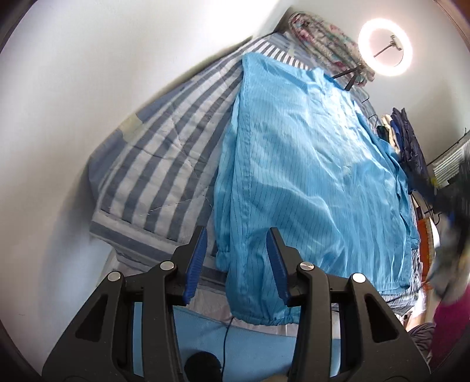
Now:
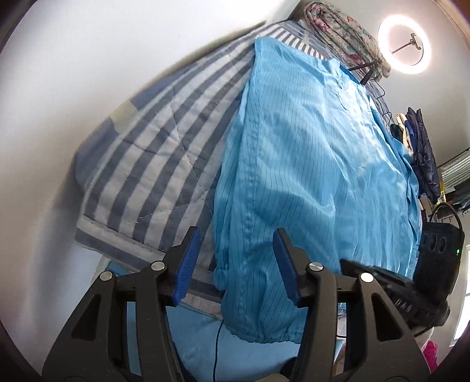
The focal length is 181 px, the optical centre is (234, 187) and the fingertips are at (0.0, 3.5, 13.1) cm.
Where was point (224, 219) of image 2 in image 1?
[222, 209]
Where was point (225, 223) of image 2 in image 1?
[223, 213]
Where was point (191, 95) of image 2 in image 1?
[189, 109]
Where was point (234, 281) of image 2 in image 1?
[235, 262]
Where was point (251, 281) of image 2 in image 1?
[250, 264]
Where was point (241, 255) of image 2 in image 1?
[240, 238]
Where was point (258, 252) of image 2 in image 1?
[255, 237]
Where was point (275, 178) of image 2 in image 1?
[266, 175]
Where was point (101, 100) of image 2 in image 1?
[109, 114]
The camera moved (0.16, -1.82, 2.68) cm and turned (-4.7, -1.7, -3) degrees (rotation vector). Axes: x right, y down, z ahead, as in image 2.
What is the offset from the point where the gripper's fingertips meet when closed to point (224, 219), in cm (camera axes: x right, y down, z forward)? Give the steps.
In image 1: (222, 209)
Lens distortion: small
With the camera's turn undone = (222, 209) rotated by (4.7, 1.7, 3) degrees = (227, 194)
Parallax in y = 194 - 219 = -25 px
Pixels from centre = 194 - 187 = 7 px
Depth = (focal length * move down - pixels from centre * move ahead) / parallax = (181 * (-1.82) - 7 * 2.68) / (-25) = (-329.42 - 18.76) / (-25) = -348.18 / (-25) = 13.9 cm
Right of the camera = (x - centre x) * depth / focal length = (224 - 234) * 13.9 / 181 = -0.8 cm
Down from the camera = (y - centre y) * depth / focal length = (219 - 187) * 13.9 / 181 = 2.5 cm
From the fingertips = (right, down, depth) - fingertips = (-0.8, 2.5, 13.9) - (0.0, 3.5, 13.1) = (-0.8, -1.0, 0.8) cm
Between the fingers? maybe
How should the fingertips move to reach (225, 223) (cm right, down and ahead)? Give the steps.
In image 1: (223, 213)
Lens distortion: small
With the camera's turn undone = (223, 213) rotated by (4.7, 1.7, 3) degrees = (228, 198)
Parallax in y = 198 - 223 = -25 px
Pixels from centre = 198 - 187 = 11 px
Depth = (focal length * move down - pixels from centre * move ahead) / parallax = (181 * (-1.82) - 11 * 2.68) / (-25) = (-329.42 - 29.48) / (-25) = -358.9 / (-25) = 14.4 cm
Right of the camera ~ -0.8 cm
Down from the camera ~ 3.0 cm
From the fingertips = (right, down, depth) - fingertips = (-0.8, 3.0, 14.4) - (0.0, 3.5, 13.1) = (-0.8, -0.5, 1.3) cm
Between the fingers? maybe
